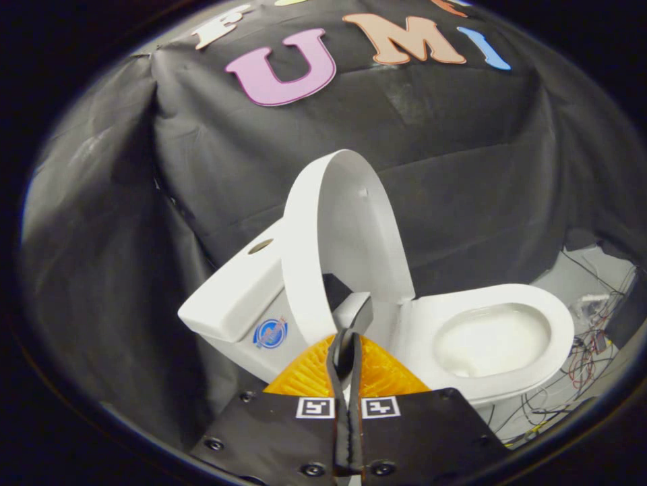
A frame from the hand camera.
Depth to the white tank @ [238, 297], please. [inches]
8.3 in.
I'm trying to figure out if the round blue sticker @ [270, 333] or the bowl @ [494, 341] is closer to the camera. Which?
The round blue sticker.
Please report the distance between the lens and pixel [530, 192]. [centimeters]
53.8 cm.
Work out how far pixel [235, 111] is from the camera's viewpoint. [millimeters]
494 mm.
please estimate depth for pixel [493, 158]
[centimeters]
51.8 cm.
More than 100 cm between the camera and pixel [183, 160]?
No.
